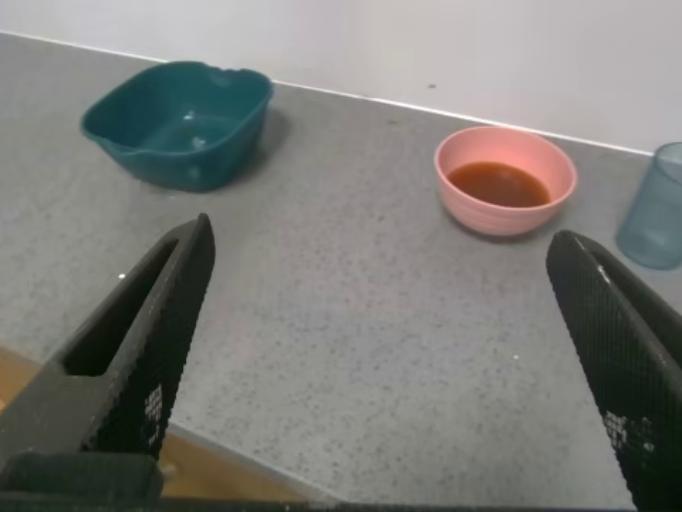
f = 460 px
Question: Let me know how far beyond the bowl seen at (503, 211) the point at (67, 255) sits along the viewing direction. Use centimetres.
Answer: 7.5

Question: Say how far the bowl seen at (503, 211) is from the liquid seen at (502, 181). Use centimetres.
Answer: 12.0

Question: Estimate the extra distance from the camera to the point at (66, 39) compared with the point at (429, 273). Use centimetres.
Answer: 40.1

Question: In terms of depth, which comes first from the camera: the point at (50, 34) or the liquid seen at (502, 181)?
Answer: liquid seen at (502, 181)

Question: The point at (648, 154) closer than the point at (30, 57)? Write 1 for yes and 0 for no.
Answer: 1

